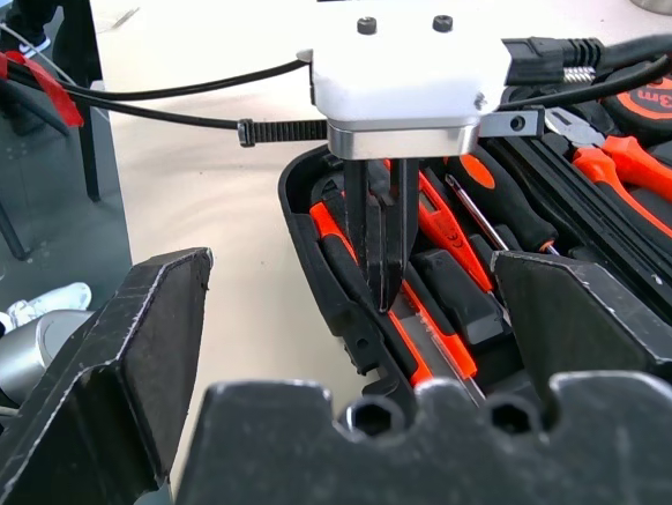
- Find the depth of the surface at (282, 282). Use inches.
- 10.0 in.
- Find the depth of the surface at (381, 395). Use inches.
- 7.5 in.
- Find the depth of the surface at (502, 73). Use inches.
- 4.2 in.
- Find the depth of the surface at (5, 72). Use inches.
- 9.7 in.
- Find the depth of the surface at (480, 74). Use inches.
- 4.2 in.
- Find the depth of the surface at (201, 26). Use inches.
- 16.6 in.
